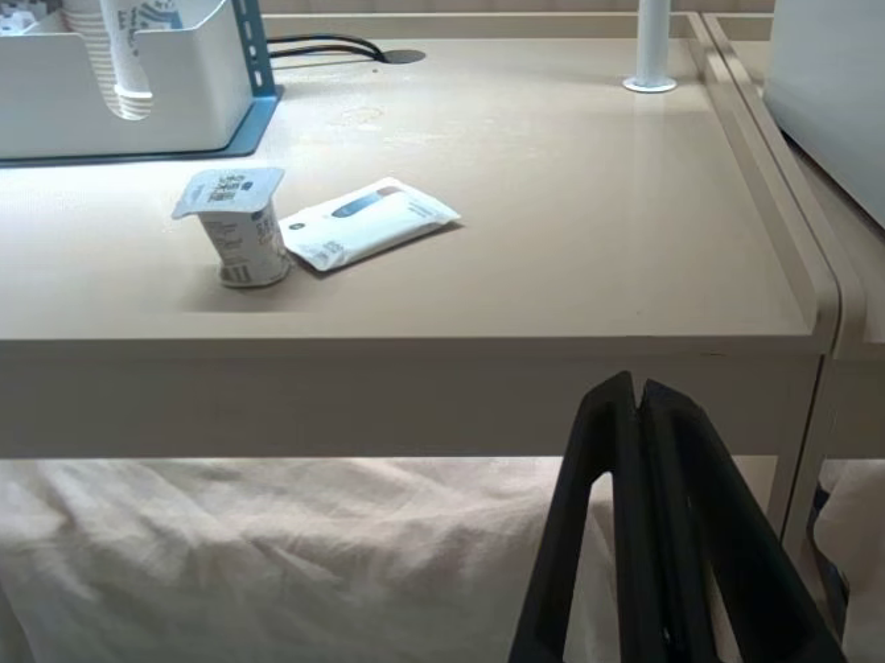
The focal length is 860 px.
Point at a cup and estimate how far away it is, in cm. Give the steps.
Pixel: (235, 227)
Opposite edges: (224, 168), (235, 288)
Size in the image = sqrt((235 - 224)^2 + (288 - 168)^2) = 121 px
Physical size: about 7.7 cm
Distance from the camera = focal length * physical size / size in the image = 860 * 7.7 / 121 = 54.7 cm
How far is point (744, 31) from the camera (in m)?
1.02
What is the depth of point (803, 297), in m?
0.54
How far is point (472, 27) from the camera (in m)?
1.04
